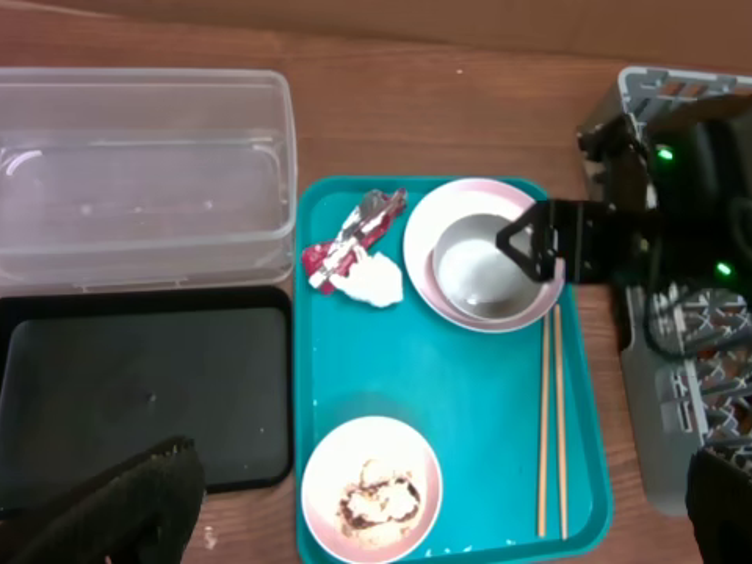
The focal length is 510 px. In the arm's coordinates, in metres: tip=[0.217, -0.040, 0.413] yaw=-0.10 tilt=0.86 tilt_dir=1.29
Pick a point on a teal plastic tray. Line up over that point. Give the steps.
Teal plastic tray: at (389, 362)
Going straight down, the gripper lands at: (357, 481)
Error right in the image ≈ 0.026 m
Error up in the image ≈ 0.116 m
Image right, in the arm's axes = (cos(yaw), sin(yaw)) = (cos(-0.10), sin(-0.10)) = (0.995, -0.100)
Image up, in the arm's axes = (-sin(yaw), cos(yaw)) = (0.100, 0.995)
Move = error right · image right + error up · image up = 0.026 · (0.995, -0.100) + 0.116 · (0.100, 0.995) = (0.037, 0.113) m
Goal = tip + move = (0.217, -0.040) + (0.037, 0.113) = (0.254, 0.073) m
Length of the move = √(0.037² + 0.113²) = 0.119 m
Lined up before the move (within 0.02 m)? 0.119 ≥ 0.02, so no
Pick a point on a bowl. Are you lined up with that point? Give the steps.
Bowl: at (368, 441)
Going straight down, the gripper lands at: (357, 481)
Error right in the image ≈ 0.008 m
Error up in the image ≈ 0.036 m
Image right, in the arm's axes = (cos(yaw), sin(yaw)) = (cos(-0.10), sin(-0.10)) = (0.995, -0.100)
Image up, in the arm's axes = (-sin(yaw), cos(yaw)) = (0.100, 0.995)
Move = error right · image right + error up · image up = 0.008 · (0.995, -0.100) + 0.036 · (0.100, 0.995) = (0.012, 0.035) m
Goal = tip + move = (0.217, -0.040) + (0.012, 0.035) = (0.229, -0.005) m
Length of the move = √(0.012² + 0.035²) = 0.037 m
Lined up (within 0.02 m)? 0.037 ≥ 0.02, so no
